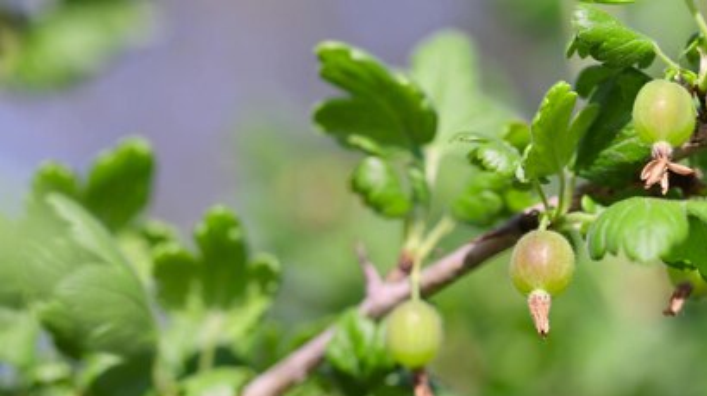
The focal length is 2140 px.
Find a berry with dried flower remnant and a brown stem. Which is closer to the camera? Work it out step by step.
Berry with dried flower remnant: pixel (663, 128), depth ≈ 28.5 cm
Brown stem: pixel (383, 303), depth ≈ 33.2 cm
Compare the depths: 28.5 < 33.2
Closer to the camera: berry with dried flower remnant
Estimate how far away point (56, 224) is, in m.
0.348
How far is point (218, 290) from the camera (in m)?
0.364
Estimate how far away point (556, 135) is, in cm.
29.7
